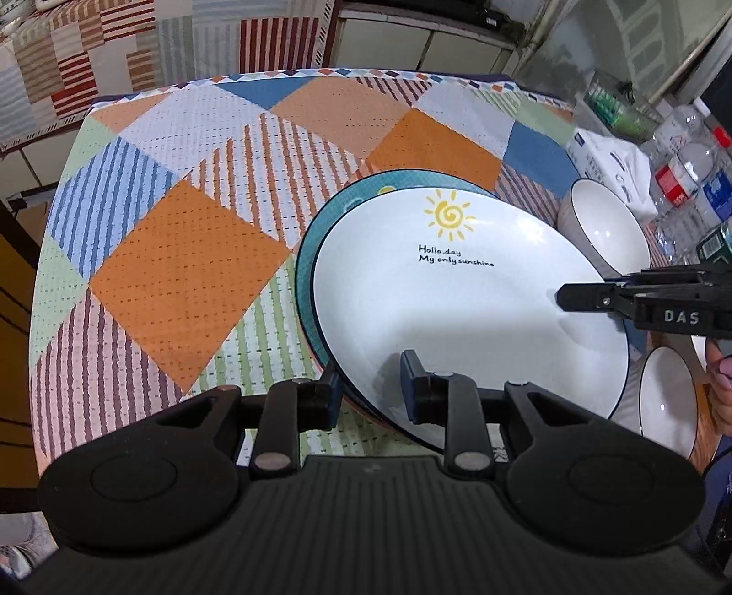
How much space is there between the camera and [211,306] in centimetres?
21.6

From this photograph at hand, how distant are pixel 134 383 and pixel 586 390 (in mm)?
282

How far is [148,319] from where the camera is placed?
0.659 ft

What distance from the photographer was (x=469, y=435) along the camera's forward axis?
6.9cm

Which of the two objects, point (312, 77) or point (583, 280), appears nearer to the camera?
point (583, 280)

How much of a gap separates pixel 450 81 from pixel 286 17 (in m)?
0.745

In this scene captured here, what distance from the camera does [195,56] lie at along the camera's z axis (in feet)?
2.624

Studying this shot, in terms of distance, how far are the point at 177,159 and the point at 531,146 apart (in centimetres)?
41.7

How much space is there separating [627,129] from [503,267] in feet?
1.368

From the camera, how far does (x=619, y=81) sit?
0.405 m

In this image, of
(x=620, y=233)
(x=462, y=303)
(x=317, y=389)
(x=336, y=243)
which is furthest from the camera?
(x=620, y=233)

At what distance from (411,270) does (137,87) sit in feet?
3.879

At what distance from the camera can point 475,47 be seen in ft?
3.472

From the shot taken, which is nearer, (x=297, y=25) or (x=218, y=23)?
(x=218, y=23)

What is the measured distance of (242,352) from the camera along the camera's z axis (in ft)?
0.683

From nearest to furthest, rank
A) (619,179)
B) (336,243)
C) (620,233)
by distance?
(336,243) → (620,233) → (619,179)

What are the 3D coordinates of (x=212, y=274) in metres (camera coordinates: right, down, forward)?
(-0.113, -0.006, 0.227)

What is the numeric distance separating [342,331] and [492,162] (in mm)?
289

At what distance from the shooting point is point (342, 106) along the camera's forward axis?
13.42 inches

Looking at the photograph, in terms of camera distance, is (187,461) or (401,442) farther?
(401,442)

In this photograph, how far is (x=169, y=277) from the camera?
218 mm

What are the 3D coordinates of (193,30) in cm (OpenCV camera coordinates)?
(-53.5, -76.4, 71.6)

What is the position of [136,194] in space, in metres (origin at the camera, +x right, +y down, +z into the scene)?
(-0.204, -0.078, 0.240)
